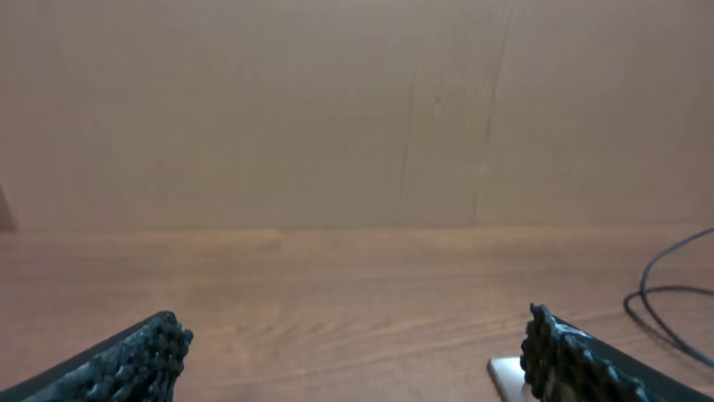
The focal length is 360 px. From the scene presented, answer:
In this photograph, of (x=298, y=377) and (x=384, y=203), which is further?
(x=384, y=203)

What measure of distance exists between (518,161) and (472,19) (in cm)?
26.4

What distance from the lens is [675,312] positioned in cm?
48.4

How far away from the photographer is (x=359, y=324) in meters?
0.447

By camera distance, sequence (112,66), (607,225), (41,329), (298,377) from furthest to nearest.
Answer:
(607,225) > (112,66) > (41,329) > (298,377)

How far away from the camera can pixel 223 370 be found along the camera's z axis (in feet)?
1.238

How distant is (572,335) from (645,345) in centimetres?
47.9

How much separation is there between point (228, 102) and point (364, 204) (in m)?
0.291

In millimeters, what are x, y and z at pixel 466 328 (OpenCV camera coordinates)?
(134, 156, 445)

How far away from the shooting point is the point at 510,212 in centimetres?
71.3

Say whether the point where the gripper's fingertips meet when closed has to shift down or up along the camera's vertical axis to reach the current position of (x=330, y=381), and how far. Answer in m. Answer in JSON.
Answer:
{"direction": "down", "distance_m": 0.150}

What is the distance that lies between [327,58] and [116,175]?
406 millimetres

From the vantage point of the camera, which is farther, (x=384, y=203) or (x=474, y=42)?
(x=384, y=203)

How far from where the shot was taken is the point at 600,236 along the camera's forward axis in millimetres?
683

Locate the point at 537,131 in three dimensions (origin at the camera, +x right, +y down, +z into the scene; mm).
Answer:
(325, -128, 654)

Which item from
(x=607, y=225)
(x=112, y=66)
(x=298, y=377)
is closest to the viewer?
(x=298, y=377)

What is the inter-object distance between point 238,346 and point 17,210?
1.699 ft

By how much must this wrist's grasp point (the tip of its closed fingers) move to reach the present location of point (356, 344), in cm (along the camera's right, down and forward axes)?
(-0.1, 13.0, 32.1)

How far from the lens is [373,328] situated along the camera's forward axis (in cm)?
44.0

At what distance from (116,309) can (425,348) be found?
1.265 ft

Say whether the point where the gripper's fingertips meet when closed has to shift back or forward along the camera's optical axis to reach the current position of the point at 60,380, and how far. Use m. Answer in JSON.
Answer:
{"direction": "back", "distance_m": 0.036}

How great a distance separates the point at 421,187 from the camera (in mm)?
673

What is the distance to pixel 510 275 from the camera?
1.813 feet

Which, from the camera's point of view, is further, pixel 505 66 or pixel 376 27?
pixel 505 66

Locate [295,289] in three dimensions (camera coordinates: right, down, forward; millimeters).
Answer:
(-87, 122, 504)

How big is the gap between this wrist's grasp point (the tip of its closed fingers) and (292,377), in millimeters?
320

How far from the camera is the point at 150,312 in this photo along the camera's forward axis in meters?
0.454
